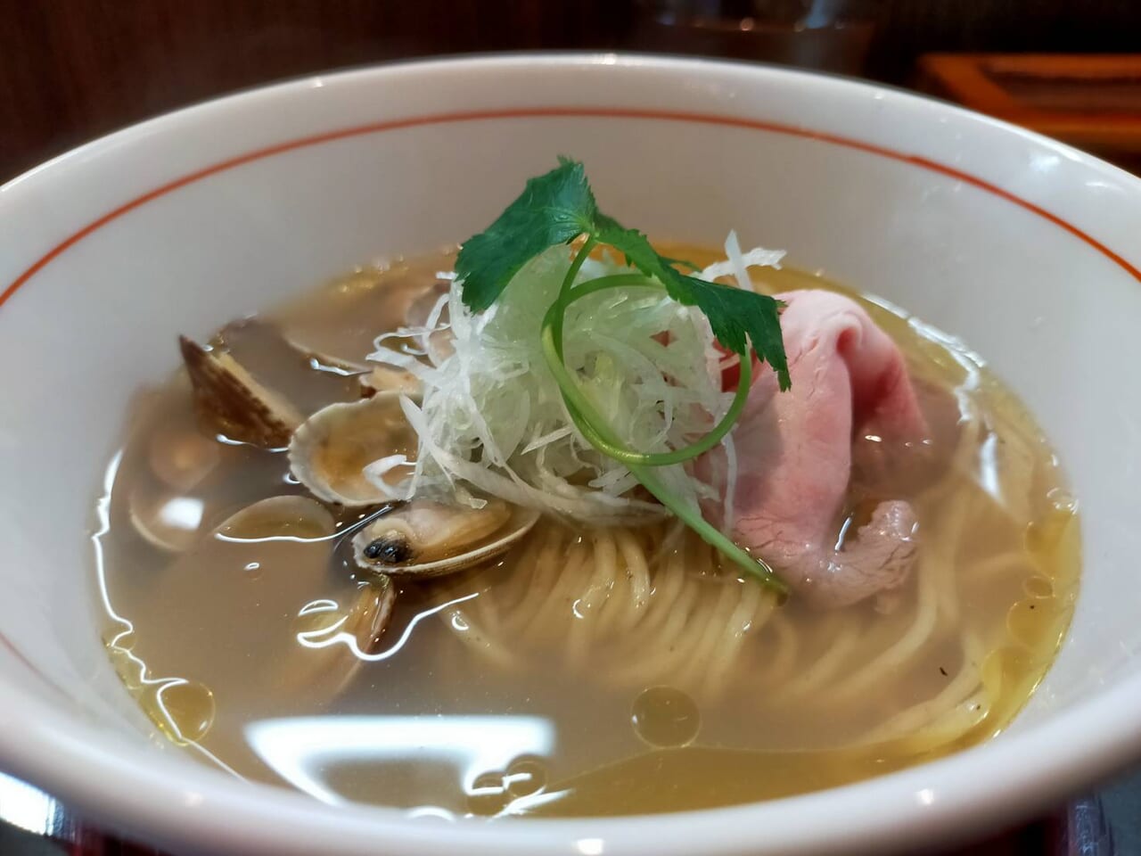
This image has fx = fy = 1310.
Q: How broad is the pink pork slice at <823, 453>?
A: 0.036 metres.
Q: How wide is the oil droplet on broth at <665, 717>, for grasping purposes?
A: 0.010 metres.
Q: Measured side to side, is the shredded negi garnish at <582, 367> larger than 0.032 metres?
A: Yes.
Q: How far off is the clam shell at <439, 537> from whoever took this picture?
A: 0.213 metres.
